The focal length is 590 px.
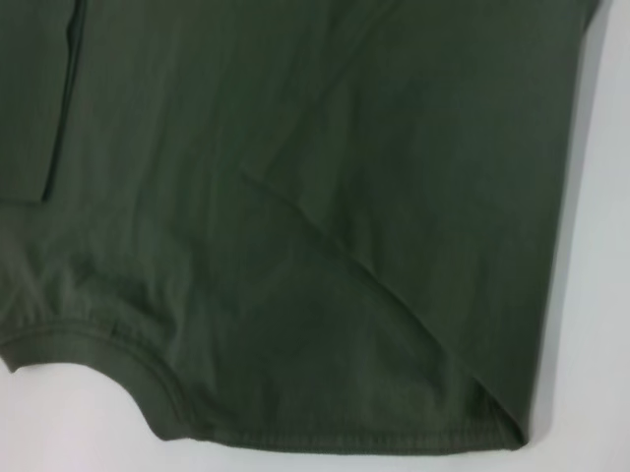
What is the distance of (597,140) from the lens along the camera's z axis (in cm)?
26.1

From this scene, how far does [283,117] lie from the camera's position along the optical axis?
13.38 inches

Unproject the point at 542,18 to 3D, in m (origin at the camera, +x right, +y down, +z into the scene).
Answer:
(0.103, -0.102, 0.280)

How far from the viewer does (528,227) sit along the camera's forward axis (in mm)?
265

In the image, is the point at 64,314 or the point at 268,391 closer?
the point at 268,391

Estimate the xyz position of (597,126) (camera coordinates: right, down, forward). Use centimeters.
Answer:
(12.0, -4.8, 26.2)

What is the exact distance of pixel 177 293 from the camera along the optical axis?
34.8 cm

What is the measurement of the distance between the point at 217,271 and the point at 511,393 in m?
0.17

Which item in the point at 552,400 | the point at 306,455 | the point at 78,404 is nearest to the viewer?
the point at 552,400

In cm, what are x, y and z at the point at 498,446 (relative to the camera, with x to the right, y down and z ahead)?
(7.4, 8.8, 25.2)

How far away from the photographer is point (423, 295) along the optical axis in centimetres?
28.0

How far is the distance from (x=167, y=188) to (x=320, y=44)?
127 millimetres

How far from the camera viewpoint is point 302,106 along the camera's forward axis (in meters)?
0.34

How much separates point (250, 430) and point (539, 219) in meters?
0.18

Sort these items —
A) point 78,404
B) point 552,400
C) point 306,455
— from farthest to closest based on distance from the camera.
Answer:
point 78,404
point 306,455
point 552,400

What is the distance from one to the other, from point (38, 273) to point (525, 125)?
0.32 meters

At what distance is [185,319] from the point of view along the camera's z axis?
34.2 cm

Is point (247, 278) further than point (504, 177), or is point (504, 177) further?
point (247, 278)

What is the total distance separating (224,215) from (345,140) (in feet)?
0.28

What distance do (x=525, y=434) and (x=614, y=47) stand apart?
17.2 cm

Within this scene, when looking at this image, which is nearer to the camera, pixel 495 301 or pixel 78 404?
pixel 495 301

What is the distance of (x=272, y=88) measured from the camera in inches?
13.70

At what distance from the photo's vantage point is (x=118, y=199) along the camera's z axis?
38.9cm
